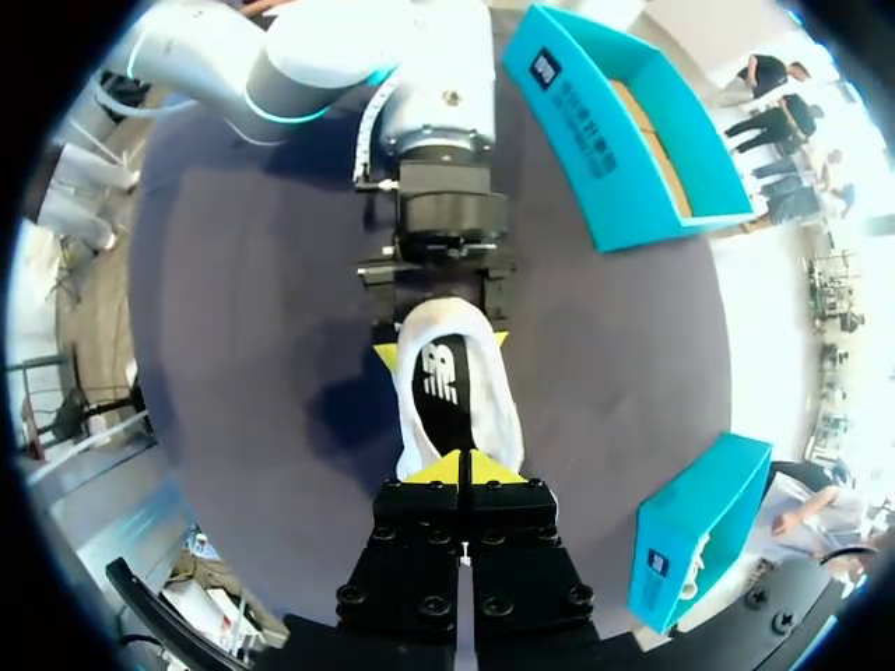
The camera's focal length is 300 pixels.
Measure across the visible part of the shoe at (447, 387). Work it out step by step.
Real size ~ 8.6 cm
Endpoints: (395, 391), (507, 383)
Size in pixels = sqrt((507 - 395)**2 + (391 - 383)**2) = 112 px
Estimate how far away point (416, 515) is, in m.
0.074
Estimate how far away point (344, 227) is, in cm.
27.4
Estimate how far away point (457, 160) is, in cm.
19.1
